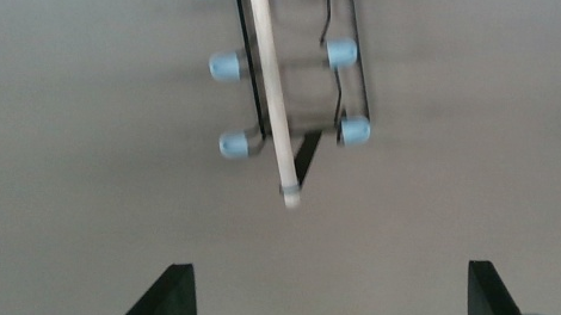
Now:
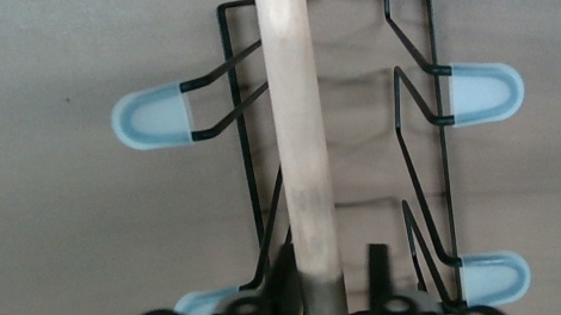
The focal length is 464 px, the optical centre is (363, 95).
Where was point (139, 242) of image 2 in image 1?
[182, 85]
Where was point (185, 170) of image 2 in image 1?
[209, 42]
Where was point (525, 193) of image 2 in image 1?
[406, 58]
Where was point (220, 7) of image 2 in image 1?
out of view
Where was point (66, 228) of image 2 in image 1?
[141, 77]
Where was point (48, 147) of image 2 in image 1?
[131, 28]
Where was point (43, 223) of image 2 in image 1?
[128, 74]
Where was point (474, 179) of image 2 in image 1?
[375, 49]
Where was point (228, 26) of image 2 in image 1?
out of view
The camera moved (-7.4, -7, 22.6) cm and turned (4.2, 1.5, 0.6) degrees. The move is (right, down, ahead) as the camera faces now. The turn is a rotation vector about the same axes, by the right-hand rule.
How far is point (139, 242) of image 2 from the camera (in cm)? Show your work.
Match in image 1: (182, 85)
Lens distortion: small
With the camera's turn undone = (182, 85) rotated by (-4.2, -1.5, -0.6) degrees = (168, 121)
Disparity in y = 121 − 242 = -121 px
Pixels from centre = 121 − 95 = 26 px
Depth = (focal length × move down − pixels from centre × move ahead) ÷ disparity = (464 × (-7) − 26 × 22.6) ÷ (-121) = (-3248 − 587.6) ÷ (-121) = -3835.6 ÷ (-121) = 31.7 cm
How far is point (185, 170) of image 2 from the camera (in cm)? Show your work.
Match in image 1: (209, 42)
Lens distortion: small
With the camera's turn undone = (209, 42) rotated by (-4.2, -1.5, -0.6) degrees = (196, 78)
Disparity in y = 78 − 170 = -92 px
Pixels from centre = 78 − 95 = -17 px
Depth = (focal length × move down − pixels from centre × move ahead) ÷ disparity = (464 × (-7) − (-17) × 22.6) ÷ (-92) = (-3248 − (-384.2)) ÷ (-92) = -2863.8 ÷ (-92) = 31.1 cm
